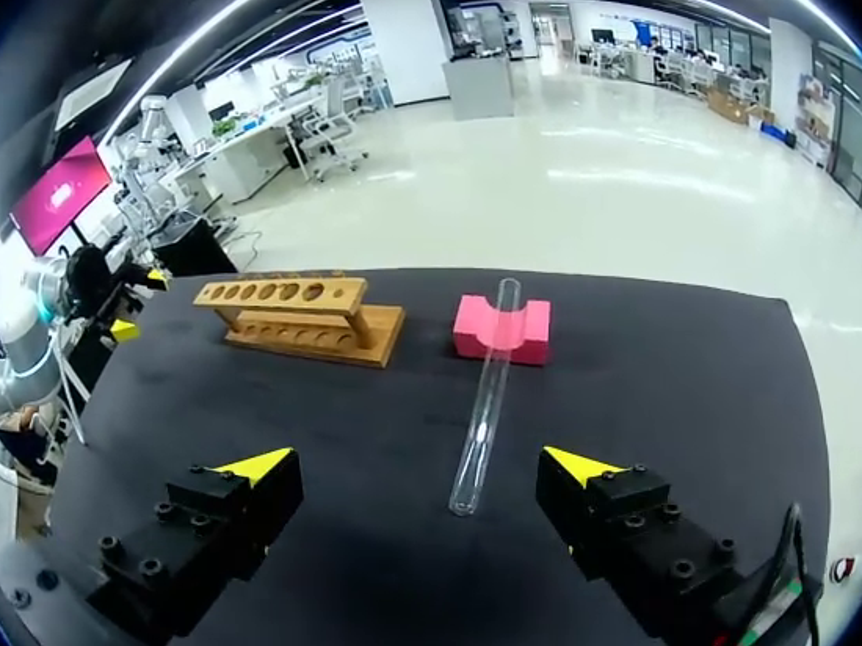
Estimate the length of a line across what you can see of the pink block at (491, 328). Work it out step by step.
Real size ≈ 7.6 cm
Opposite edges: (455, 325), (547, 333)
Size in pixels = √((547 - 455)² + (333 - 325)²) = 92 px
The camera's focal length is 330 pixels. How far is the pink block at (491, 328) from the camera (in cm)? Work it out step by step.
Distance = focal length × real size / size in pixels = 330 × 7.6 / 92 = 27.3 cm
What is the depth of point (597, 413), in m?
0.24
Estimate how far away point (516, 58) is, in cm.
387.6
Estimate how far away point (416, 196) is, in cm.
218.8
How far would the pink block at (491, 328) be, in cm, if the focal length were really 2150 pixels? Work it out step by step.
Distance = focal length × real size / size in pixels = 2150 × 7.6 / 92 = 177.6 cm
